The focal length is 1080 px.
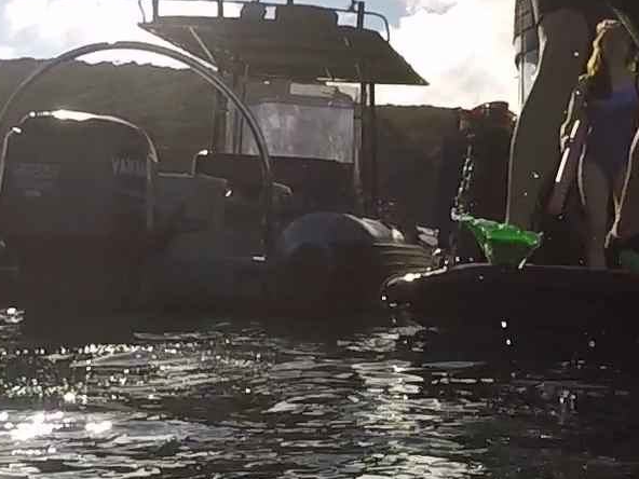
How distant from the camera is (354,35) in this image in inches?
575

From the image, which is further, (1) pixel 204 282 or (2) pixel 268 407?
(1) pixel 204 282

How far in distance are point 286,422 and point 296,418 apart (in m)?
0.08

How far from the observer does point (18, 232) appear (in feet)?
31.1

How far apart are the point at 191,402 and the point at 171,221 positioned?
6816 mm

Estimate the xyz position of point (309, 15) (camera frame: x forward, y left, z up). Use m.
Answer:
(14.53, 0.11, 2.95)

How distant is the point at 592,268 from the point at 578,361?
1.61ft

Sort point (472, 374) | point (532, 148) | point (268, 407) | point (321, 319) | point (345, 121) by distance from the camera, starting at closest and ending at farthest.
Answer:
point (268, 407) < point (472, 374) < point (532, 148) < point (321, 319) < point (345, 121)

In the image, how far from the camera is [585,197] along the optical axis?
5.39m

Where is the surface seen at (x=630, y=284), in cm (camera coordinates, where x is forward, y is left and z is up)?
(449, -131, -20)

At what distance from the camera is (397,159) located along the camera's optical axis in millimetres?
51417

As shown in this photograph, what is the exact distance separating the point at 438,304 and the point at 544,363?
0.83m

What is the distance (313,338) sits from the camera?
659 cm

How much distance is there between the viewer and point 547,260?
513 centimetres

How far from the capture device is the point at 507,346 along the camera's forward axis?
16.1 feet

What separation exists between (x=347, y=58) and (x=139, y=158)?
5.86 m

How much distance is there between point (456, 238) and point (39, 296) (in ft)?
11.1

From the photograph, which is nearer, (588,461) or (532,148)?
(588,461)

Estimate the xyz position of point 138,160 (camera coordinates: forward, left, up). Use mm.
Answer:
(9623, 1428, 677)

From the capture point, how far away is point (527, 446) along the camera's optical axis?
2.56 metres

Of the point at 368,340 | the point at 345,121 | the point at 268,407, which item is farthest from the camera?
the point at 345,121

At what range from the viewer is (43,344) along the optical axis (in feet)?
19.5

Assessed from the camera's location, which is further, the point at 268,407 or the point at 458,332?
the point at 458,332
